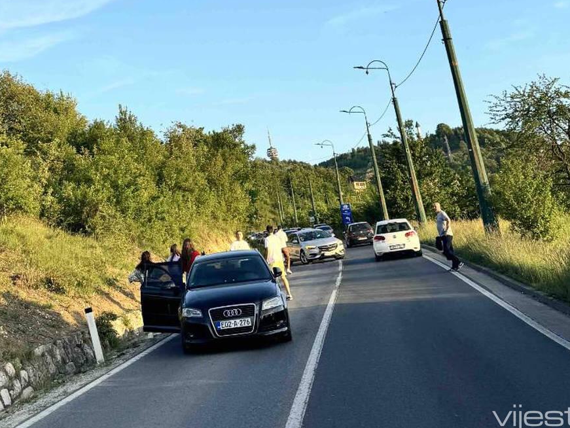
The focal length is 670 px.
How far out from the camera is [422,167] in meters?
50.8

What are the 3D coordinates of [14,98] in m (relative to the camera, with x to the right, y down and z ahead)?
(-16.23, -6.94, 40.63)

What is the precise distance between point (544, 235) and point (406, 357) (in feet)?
47.0

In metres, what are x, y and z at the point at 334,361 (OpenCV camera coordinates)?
(0.63, 1.89, 8.62)

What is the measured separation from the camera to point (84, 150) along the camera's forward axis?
29.0 m

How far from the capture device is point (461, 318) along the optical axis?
1100 centimetres

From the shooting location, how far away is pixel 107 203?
921 inches

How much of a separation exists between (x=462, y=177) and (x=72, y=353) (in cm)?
4959

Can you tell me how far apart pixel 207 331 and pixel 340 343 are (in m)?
2.01

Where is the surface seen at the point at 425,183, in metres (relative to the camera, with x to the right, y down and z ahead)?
(10.66, -2.30, 50.60)

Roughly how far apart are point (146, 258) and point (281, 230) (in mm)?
9609

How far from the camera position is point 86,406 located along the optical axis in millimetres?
7762

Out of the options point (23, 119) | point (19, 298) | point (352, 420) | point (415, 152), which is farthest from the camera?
point (415, 152)

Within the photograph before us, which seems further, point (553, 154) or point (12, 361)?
point (553, 154)

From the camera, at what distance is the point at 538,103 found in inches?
1510

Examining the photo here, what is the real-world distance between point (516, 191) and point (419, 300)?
29.3ft

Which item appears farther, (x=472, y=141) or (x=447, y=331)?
(x=472, y=141)

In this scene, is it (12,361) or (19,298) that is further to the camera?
(19,298)

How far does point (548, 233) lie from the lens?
828 inches

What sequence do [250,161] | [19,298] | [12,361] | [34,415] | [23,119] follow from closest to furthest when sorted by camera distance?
[34,415]
[12,361]
[19,298]
[23,119]
[250,161]

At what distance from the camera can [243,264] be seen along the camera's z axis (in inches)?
468

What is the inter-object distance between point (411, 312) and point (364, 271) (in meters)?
10.7

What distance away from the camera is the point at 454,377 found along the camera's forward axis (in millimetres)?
7136
